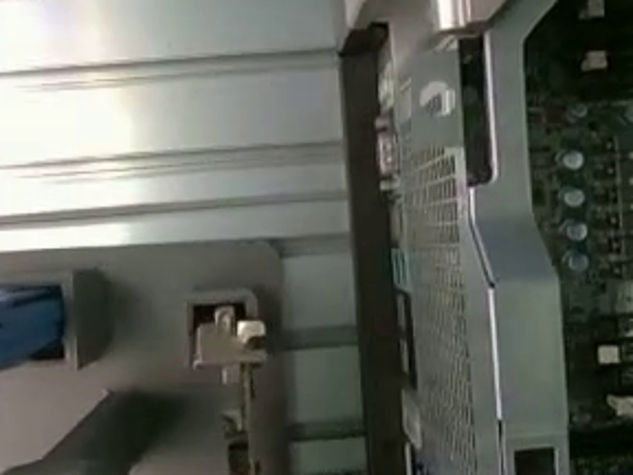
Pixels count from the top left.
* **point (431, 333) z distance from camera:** 28.2 centimeters.
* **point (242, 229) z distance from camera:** 36.9 centimeters.
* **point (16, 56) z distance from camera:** 36.4 centimeters.
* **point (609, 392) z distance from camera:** 35.3 centimeters.
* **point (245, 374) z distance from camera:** 28.7 centimeters.
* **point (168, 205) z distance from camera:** 36.8 centimeters.
